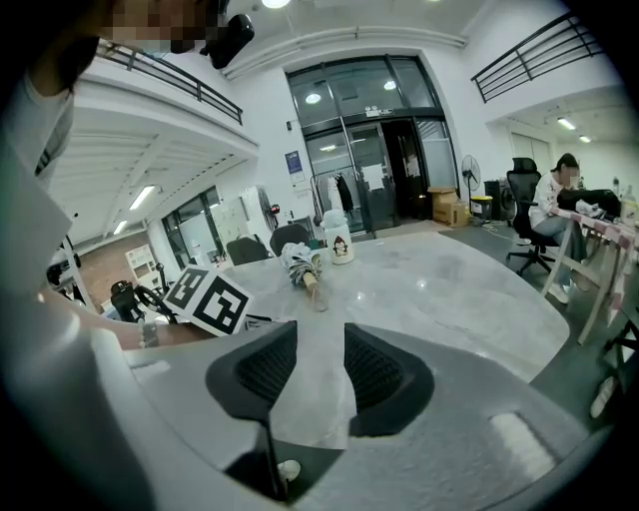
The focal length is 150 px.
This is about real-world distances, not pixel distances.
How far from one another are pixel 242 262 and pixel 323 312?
1.53 meters

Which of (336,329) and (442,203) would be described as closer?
(336,329)

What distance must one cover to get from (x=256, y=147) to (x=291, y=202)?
1.51 meters

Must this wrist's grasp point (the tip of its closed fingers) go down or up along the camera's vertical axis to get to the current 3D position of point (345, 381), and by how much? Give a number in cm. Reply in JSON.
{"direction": "down", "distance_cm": 12.7}

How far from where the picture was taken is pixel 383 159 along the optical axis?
2.89 m

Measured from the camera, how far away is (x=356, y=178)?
302.4 cm

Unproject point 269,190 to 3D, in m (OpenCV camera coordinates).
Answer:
(-1.110, -1.286, 3.073)

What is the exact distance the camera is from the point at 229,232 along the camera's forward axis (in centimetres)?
307.3

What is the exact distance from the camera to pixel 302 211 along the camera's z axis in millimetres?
3146

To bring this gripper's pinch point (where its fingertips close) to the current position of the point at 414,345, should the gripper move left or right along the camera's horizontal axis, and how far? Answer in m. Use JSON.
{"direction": "right", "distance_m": 0.058}

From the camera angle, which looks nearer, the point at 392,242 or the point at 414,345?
the point at 414,345

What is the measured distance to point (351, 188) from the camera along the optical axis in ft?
10.28

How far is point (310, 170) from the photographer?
2.87 m

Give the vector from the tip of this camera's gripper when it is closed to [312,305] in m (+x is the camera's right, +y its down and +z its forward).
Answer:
(-0.012, 0.083, 0.240)

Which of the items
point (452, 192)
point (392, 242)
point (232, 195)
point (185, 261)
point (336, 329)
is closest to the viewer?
point (336, 329)

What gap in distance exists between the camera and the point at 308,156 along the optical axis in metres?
2.80

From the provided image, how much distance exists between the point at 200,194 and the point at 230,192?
51.58 inches

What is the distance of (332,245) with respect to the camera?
0.50m

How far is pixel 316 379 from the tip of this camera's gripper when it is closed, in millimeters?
150

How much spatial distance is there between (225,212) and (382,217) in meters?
3.56

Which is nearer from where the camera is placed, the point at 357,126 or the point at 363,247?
the point at 363,247

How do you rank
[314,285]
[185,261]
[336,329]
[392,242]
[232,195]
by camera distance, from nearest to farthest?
[336,329], [314,285], [392,242], [232,195], [185,261]

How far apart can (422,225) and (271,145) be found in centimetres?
374.7

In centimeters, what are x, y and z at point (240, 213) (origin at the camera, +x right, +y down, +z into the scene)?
(-169.1, -76.1, 292.9)

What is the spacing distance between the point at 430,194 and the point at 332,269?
11.778ft

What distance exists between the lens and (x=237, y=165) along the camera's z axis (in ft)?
9.77

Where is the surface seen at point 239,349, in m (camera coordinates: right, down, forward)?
(-0.042, 0.053, 0.064)
